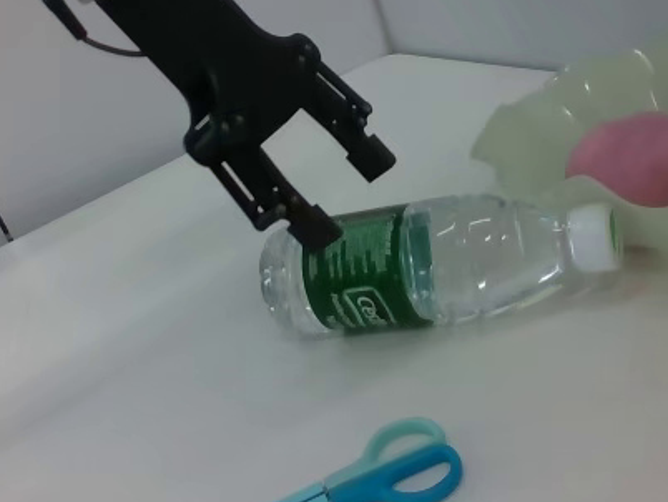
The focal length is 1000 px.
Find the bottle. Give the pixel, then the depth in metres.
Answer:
(434, 271), 0.470 metres

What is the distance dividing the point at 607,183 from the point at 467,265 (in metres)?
0.081

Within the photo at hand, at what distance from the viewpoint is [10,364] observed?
65.0 cm

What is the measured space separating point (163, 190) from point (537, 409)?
51.0 centimetres

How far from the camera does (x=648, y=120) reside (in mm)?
495

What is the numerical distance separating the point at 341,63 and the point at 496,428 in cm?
62.6

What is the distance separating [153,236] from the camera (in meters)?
0.769

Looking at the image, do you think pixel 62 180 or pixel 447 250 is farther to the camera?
pixel 62 180

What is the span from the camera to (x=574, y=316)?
0.474 m

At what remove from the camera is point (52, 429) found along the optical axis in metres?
0.554

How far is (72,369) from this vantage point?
611mm

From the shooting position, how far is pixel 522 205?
0.476 meters

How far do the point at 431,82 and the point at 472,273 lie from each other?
0.429 metres

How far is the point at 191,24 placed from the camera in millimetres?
410

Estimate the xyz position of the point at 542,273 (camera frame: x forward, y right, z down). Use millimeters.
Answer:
(471, 98, 10)

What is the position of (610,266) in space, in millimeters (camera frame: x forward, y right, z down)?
(460, 126, 7)

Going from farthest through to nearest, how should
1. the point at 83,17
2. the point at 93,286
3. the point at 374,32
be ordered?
1. the point at 374,32
2. the point at 83,17
3. the point at 93,286

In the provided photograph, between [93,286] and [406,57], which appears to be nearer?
[93,286]
